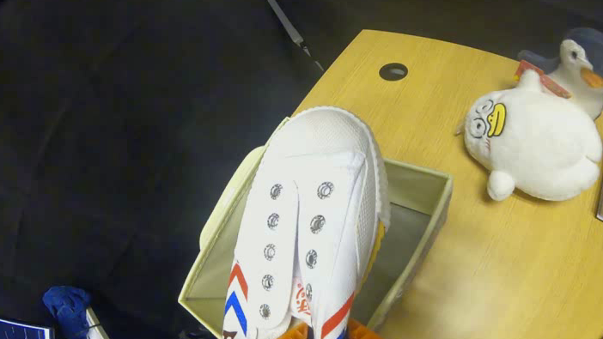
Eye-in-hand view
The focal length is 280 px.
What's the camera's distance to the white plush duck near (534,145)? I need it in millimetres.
246 millimetres.

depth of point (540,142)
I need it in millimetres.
240 millimetres.

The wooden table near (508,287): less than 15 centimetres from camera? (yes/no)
No.

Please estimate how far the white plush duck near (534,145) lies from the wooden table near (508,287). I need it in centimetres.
21.2 centimetres.

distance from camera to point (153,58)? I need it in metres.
0.630 metres.

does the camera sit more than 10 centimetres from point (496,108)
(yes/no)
Yes.

